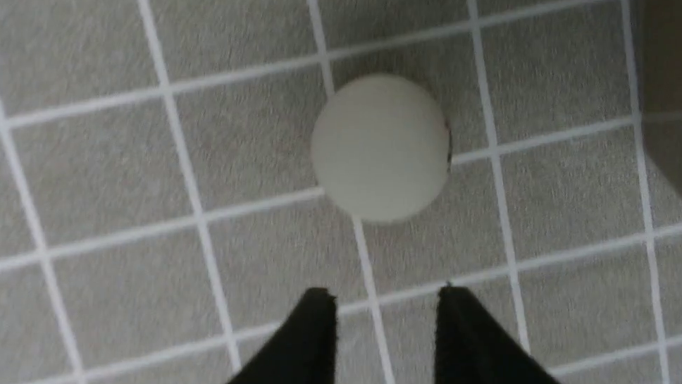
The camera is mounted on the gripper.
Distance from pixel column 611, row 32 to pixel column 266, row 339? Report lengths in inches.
My estimate is 5.9 in.
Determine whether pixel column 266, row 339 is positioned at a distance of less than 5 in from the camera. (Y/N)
N
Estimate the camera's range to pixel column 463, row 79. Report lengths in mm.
200 mm.
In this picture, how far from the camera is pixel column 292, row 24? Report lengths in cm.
It's roughly 19.3 cm from the lens.
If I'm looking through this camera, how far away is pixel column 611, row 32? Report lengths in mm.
I'd say 200 mm.
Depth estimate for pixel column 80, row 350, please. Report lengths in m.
I'd estimate 0.210 m.
